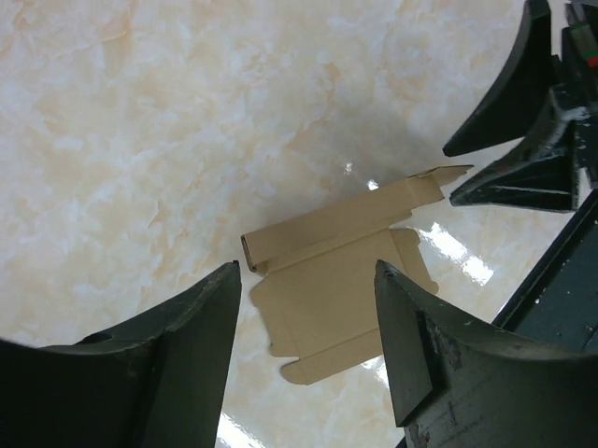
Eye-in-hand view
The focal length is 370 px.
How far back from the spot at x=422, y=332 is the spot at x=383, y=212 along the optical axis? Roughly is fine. About 169mm further away.
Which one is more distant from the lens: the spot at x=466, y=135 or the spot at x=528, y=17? The spot at x=466, y=135 is further.
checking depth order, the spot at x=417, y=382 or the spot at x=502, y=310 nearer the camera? The spot at x=417, y=382, I think.
